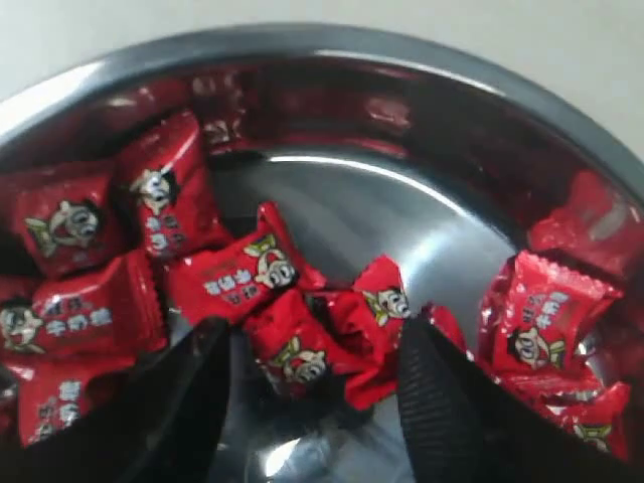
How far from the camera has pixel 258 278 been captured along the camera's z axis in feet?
0.428

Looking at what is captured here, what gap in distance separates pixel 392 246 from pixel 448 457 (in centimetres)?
7.2

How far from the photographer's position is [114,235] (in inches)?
4.89

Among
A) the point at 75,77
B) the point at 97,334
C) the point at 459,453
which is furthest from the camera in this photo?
the point at 97,334

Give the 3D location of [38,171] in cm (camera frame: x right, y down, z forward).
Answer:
(-6.3, -1.1, 11.1)

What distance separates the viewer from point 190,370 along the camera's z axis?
0.089 metres

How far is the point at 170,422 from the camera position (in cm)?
7.3

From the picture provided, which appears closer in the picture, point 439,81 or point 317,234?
point 439,81

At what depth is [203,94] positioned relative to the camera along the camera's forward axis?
119 millimetres

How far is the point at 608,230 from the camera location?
0.133m

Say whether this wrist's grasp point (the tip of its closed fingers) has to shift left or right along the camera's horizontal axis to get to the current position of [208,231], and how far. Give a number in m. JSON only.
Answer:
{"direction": "left", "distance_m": 0.029}

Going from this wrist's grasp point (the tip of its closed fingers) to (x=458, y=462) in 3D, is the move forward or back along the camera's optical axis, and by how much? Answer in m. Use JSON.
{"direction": "back", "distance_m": 0.041}

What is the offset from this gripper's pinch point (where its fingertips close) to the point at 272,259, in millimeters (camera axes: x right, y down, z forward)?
(-12, -21, 11)

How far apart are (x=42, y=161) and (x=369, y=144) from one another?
0.084 meters

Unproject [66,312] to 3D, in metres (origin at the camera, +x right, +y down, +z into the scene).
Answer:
(-0.062, 0.023, 0.121)

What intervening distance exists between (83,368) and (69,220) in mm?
37

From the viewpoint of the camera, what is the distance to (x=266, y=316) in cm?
13.1

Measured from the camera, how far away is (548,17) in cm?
16.4

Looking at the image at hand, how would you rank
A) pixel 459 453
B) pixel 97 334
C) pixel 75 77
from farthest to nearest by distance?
pixel 97 334, pixel 75 77, pixel 459 453

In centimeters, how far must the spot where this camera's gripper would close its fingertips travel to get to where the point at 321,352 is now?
0.9

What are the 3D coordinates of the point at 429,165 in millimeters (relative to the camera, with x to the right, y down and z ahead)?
(33, -16, 149)

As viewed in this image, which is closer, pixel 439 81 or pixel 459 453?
pixel 459 453

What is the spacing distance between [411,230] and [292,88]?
0.185ft

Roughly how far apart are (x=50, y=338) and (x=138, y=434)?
6.5 centimetres

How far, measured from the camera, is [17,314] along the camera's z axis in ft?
0.390

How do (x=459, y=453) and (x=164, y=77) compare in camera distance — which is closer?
(x=459, y=453)

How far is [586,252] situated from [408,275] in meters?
0.050
